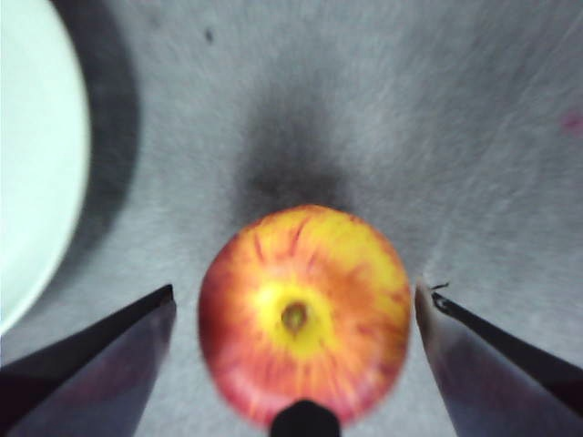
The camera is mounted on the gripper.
Input: Depth to pixel <172, 81>, please. Tell me briefly.
Output: The camera is 7.2 inches from pixel <172, 81>.
Input: What is the distance between the camera and pixel <15, 300>? Tell me briefly.
Output: 6.6 inches or so.
Input: How far off is pixel <318, 81> from whoever took this picture? Tell me briefly.
Output: Maybe 7.1 inches.
Input: How far does pixel <536, 411> lie from the point of view of this shot? Tell me briefly.
Output: Approximately 3.1 inches.
Input: How much distance lies between pixel <380, 59> and pixel <127, 208>, point to point? Tell me briefly.
Output: My estimate is 5.1 inches.
Input: how far is pixel <15, 300> from pixel <147, 56> in real life
Tell me briefly.
Output: About 4.6 inches apart.
Input: I want to know how far pixel <380, 59> is from the camera. Tell me briefly.
Output: The depth is 7.0 inches.
